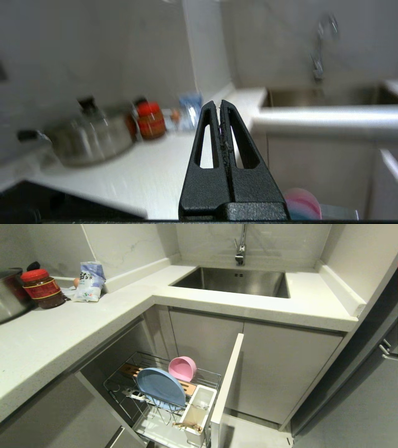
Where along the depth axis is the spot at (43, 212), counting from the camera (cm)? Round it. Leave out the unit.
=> 42
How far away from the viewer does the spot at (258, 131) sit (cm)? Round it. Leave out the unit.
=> 73
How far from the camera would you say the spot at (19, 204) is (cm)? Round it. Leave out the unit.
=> 46
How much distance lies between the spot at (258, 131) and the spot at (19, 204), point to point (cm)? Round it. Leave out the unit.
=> 70
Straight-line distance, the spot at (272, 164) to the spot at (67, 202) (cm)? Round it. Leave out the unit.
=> 66
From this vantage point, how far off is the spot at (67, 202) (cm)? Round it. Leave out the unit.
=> 44
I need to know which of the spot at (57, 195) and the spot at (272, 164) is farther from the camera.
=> spot at (272, 164)
